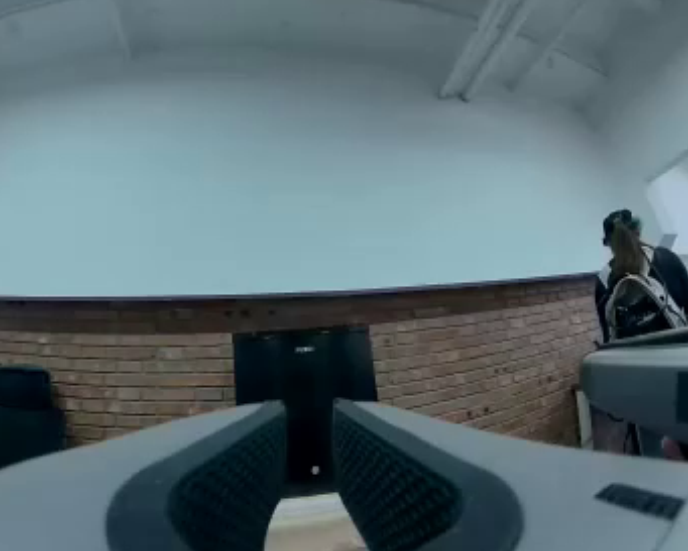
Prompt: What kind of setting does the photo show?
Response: It shows an indoor space with a high ceiling and a wall whose lower part is exposed masonry.

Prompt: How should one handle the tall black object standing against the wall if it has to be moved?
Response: It should be kept upright and moved slowly, preferably by two people.

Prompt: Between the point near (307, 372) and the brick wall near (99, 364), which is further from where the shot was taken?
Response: The brick wall

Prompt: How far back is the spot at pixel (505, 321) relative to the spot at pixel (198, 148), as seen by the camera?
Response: 0.9 feet

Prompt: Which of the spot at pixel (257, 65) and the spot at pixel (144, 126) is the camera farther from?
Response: The spot at pixel (257, 65)

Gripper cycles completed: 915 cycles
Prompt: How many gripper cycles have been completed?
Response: A total of 915 cycles have been completed.

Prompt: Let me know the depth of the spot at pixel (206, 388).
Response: 4.0 feet

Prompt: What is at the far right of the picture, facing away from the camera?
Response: A person with a ponytail

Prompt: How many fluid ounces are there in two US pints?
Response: There are 32 US fluid ounces in two US pints.

